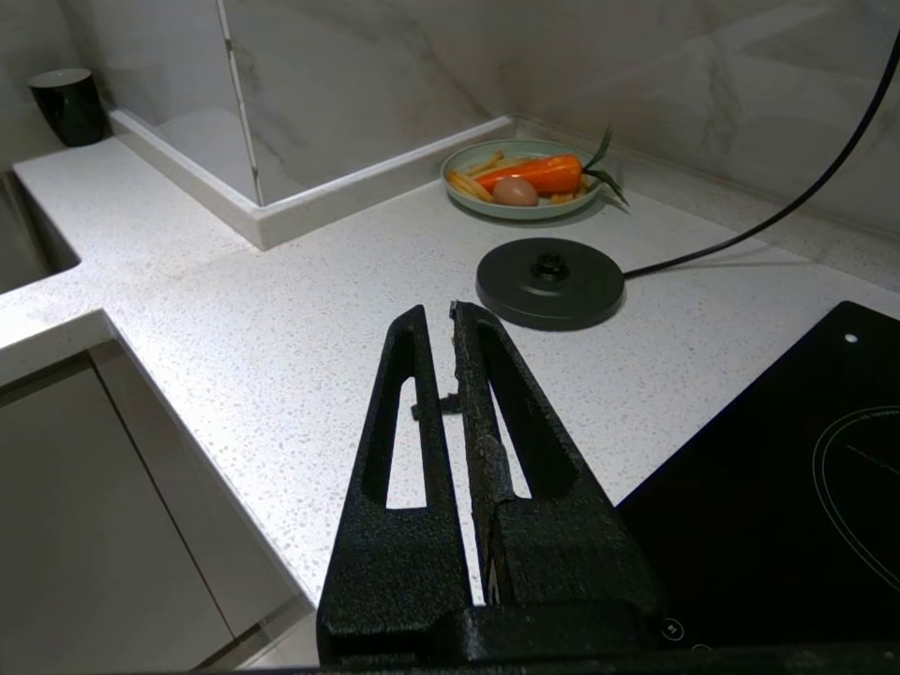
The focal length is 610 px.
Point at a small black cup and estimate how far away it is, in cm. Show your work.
Position in the image: (64, 87)
Opposite edges: (44, 116), (99, 97)
Size in the image = √((99 - 44)² + (116 - 97)²) = 58 px
Physical size ≈ 8.8 cm
Distance = focal length · physical size / size in the image = 610 · 8.8 / 58 = 92.6 cm
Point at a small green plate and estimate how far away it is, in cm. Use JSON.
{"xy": [472, 156], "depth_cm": 80.2}
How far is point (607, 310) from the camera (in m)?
0.55
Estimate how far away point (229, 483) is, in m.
0.44
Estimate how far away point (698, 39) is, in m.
0.62
